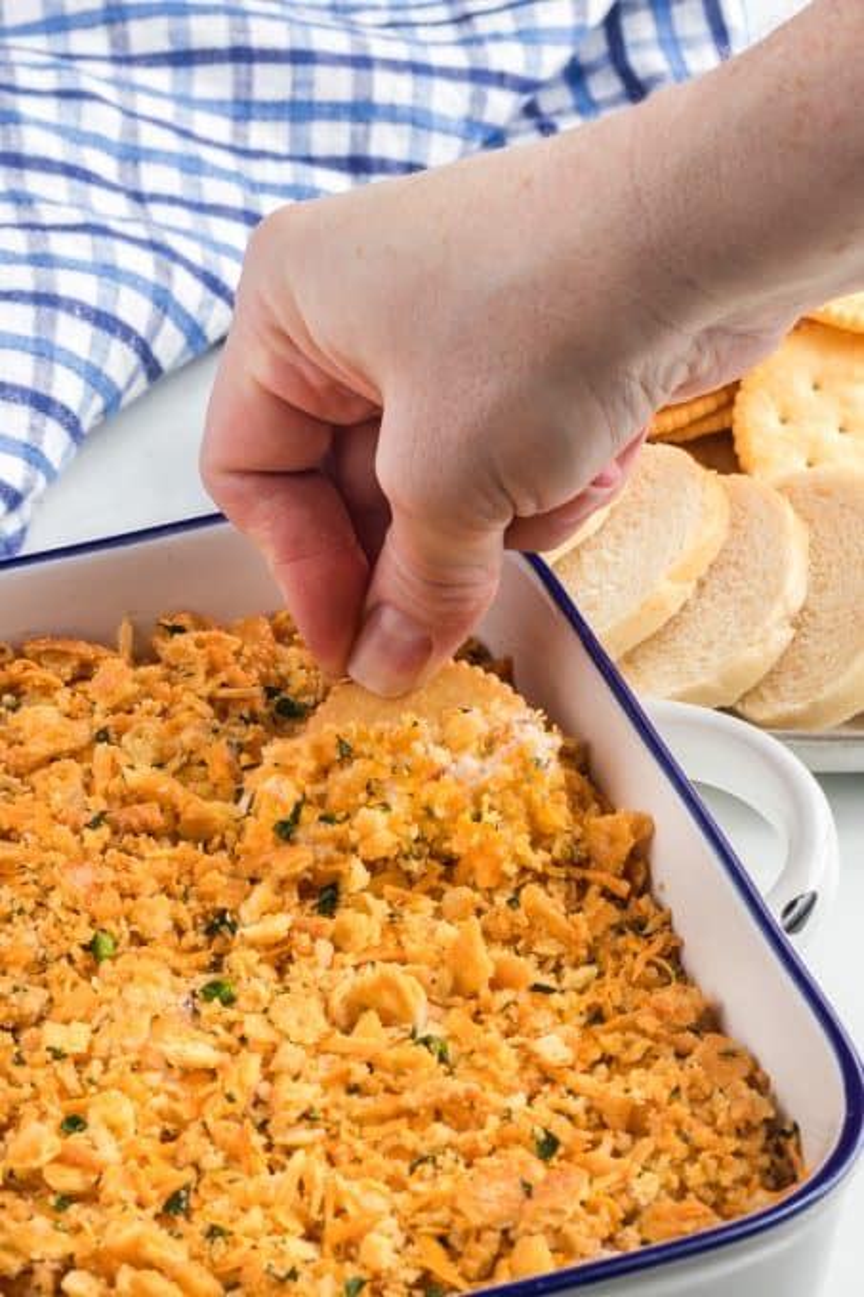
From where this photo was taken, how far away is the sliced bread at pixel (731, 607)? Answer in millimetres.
678 millimeters

